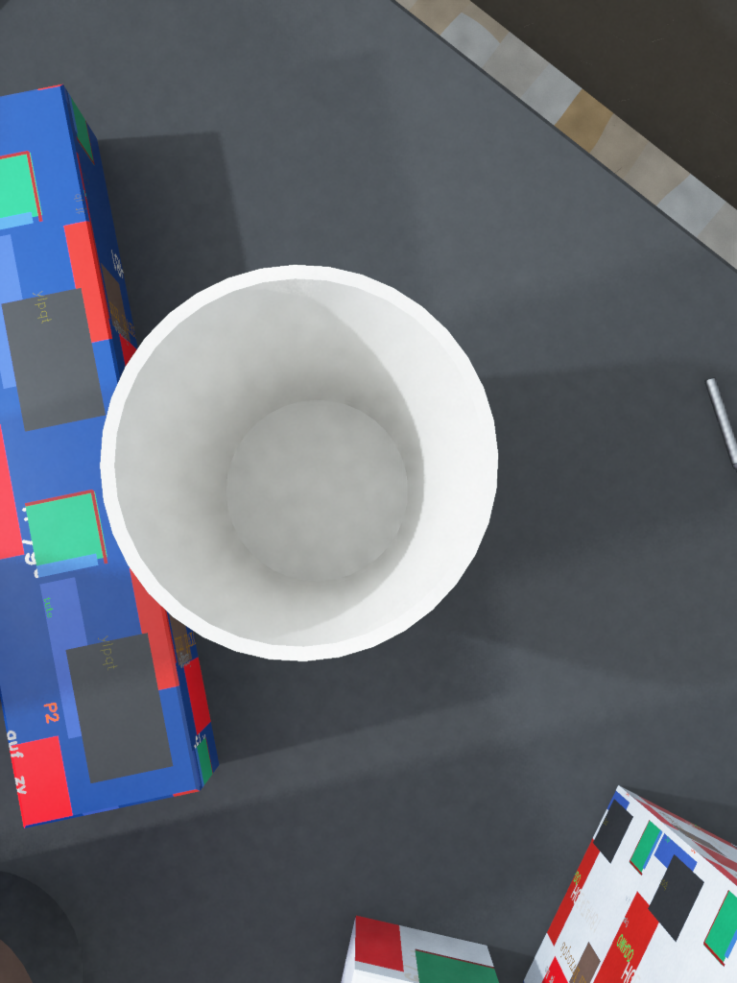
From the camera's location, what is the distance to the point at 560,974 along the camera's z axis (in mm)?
286

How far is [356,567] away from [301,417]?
0.157ft

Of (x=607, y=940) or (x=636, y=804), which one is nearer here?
(x=607, y=940)

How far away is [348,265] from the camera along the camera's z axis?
329mm

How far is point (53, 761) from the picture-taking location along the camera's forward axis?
0.279 metres

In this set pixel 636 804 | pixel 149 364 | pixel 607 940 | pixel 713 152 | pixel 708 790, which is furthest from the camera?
pixel 713 152

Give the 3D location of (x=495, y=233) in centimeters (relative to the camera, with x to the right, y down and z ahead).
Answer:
(3.9, -7.9, 33.0)

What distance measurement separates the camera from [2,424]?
28.6cm

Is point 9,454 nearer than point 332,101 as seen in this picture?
Yes

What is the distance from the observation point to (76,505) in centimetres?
28.4

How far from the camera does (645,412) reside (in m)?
0.326

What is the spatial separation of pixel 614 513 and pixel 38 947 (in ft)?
0.665

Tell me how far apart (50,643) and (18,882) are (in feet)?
0.265

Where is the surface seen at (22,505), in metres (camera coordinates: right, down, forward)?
(-0.091, 0.004, 0.284)

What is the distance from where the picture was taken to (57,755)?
27.9 cm

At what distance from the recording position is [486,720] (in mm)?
319

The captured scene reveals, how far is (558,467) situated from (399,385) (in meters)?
0.071
